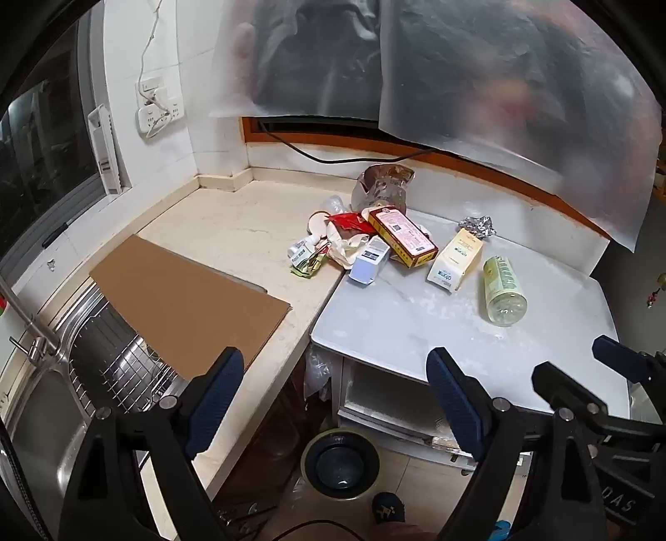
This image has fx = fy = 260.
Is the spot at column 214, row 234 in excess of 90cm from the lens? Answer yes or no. no
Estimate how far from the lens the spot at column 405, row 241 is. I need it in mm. 371mm
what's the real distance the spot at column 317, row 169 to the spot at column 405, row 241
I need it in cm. 34.0cm
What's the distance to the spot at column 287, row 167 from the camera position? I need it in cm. 61.7cm
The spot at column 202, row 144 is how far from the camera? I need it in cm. 57.9cm
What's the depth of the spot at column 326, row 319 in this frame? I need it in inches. 13.5in
